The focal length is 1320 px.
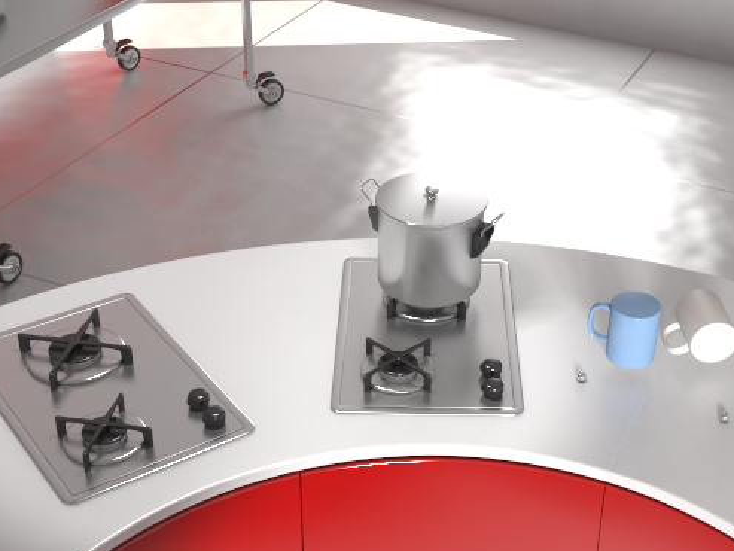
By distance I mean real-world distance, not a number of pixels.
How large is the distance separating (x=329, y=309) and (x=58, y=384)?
1.53 feet

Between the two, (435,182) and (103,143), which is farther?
(103,143)

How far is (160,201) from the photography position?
440cm

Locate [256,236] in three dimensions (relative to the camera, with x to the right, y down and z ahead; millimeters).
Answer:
(-344, -126, 4214)

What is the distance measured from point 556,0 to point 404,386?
387 cm

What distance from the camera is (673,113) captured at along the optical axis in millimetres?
4993

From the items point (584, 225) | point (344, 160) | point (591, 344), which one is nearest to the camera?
point (591, 344)

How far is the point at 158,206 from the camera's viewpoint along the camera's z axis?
437 centimetres

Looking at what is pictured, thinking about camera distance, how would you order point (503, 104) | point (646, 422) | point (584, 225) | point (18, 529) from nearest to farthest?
point (18, 529) → point (646, 422) → point (584, 225) → point (503, 104)

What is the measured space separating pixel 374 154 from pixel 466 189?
8.15 feet

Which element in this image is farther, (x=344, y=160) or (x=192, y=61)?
(x=192, y=61)

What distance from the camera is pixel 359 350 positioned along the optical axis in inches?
85.9

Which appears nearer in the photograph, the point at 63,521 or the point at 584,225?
the point at 63,521

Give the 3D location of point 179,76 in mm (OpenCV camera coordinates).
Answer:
(-730, -780, 5240)

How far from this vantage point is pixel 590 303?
2308mm

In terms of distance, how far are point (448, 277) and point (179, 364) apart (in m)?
0.46

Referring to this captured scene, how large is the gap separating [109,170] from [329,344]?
255cm

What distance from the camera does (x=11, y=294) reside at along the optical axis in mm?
3935

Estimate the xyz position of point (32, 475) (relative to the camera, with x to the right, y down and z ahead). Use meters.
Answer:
(-0.47, 0.28, 1.94)

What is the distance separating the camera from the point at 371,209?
2.25 meters

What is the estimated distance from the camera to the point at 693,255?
13.5 feet

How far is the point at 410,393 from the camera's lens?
6.83 ft

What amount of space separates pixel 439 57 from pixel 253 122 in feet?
3.13
